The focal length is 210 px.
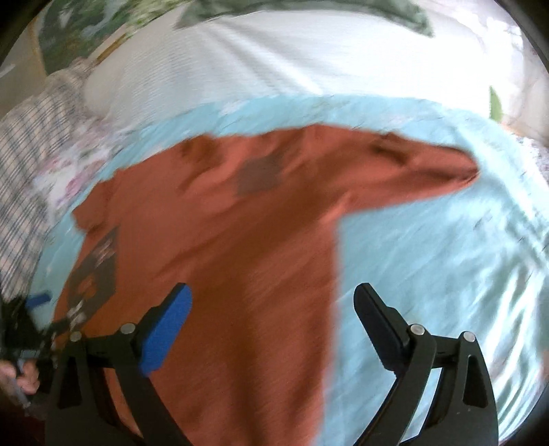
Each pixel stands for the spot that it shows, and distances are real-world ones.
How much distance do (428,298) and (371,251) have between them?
80 mm

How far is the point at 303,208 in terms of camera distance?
0.756 ft

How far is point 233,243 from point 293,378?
15.4 cm

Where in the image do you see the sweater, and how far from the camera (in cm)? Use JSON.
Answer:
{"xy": [233, 240], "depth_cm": 23.7}

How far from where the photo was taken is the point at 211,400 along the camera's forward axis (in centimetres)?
12.3

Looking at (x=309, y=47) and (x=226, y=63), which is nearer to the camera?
(x=309, y=47)

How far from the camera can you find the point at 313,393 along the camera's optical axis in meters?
0.114

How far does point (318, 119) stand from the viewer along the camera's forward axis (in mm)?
362

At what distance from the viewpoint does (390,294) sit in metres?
0.167

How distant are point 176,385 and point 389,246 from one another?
0.254 metres

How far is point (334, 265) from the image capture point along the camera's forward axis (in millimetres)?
185

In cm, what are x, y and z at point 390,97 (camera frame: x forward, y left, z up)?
(39.9, -30.4, 32.7)

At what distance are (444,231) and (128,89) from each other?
0.845 meters

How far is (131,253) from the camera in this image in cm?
25.8

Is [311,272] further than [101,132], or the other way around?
[101,132]

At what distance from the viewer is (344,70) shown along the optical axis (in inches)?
15.60

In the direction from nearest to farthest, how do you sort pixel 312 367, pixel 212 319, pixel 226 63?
pixel 312 367, pixel 212 319, pixel 226 63

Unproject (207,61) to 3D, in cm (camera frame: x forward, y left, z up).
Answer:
(40.5, 16.4, 42.7)
